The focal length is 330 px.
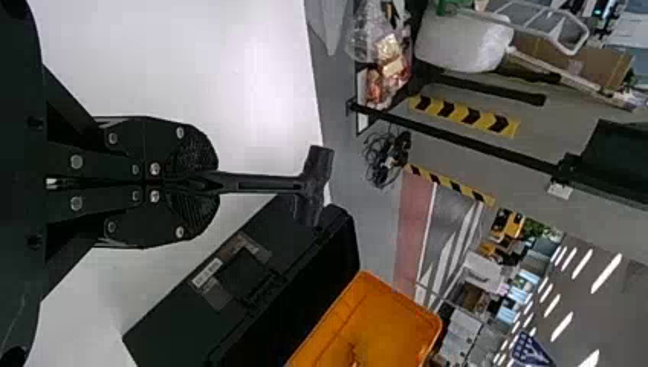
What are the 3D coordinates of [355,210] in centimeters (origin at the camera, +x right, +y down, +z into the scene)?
(24.3, 22.0, 258.9)

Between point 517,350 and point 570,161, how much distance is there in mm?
4109

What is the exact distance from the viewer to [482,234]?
8.753 m

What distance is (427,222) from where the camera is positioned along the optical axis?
14.024ft

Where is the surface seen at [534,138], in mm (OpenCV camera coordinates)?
(1378, -287, 2161)

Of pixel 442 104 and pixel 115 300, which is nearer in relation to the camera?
pixel 115 300

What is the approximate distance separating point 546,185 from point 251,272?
2.345 meters

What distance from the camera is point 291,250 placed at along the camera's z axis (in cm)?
49.2

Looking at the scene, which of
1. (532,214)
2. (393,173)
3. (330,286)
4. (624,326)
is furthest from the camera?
(624,326)

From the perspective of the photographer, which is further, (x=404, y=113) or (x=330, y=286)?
(x=404, y=113)

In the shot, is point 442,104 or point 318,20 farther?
point 442,104

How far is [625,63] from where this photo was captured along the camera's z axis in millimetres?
2208

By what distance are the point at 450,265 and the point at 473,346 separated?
8.759 feet

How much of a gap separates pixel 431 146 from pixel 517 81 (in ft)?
2.485

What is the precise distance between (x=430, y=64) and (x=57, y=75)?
2.569 metres

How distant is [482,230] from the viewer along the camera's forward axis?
8425mm

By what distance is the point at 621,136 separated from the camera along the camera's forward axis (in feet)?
4.275

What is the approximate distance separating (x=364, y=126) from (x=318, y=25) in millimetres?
810

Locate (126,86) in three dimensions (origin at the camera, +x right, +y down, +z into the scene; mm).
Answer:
(-207, -100, 344)

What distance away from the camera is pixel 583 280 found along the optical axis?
593.6 centimetres

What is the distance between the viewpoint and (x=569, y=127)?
2.079 m

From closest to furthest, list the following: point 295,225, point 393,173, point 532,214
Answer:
point 295,225 < point 532,214 < point 393,173

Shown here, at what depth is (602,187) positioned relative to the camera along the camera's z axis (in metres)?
1.299
